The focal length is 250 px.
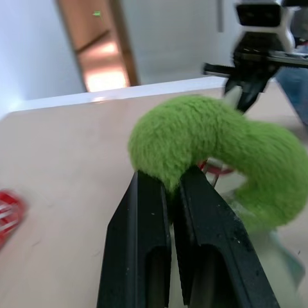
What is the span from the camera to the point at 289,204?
8.3 cm

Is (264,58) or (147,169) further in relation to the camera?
(264,58)

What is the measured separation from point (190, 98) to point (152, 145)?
2.2 centimetres

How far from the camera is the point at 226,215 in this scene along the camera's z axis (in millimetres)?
66

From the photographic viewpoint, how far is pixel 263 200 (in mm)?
87

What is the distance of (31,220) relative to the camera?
0.365 m

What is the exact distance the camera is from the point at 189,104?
82mm

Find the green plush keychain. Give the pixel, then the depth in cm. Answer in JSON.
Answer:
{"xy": [218, 148], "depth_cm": 8.3}

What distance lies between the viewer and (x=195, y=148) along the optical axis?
7.9 cm

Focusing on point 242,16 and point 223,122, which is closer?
point 223,122

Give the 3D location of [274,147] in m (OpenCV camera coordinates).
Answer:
(0.037, -0.002, 0.080)

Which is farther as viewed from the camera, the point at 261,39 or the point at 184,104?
the point at 261,39

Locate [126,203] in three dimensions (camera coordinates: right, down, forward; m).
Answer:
(-0.008, 0.013, 0.068)

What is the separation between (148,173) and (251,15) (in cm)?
26.2

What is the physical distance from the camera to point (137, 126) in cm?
8.4

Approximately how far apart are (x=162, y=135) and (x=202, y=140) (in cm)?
1.3

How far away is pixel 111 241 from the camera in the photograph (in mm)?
63

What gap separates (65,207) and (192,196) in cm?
34.7
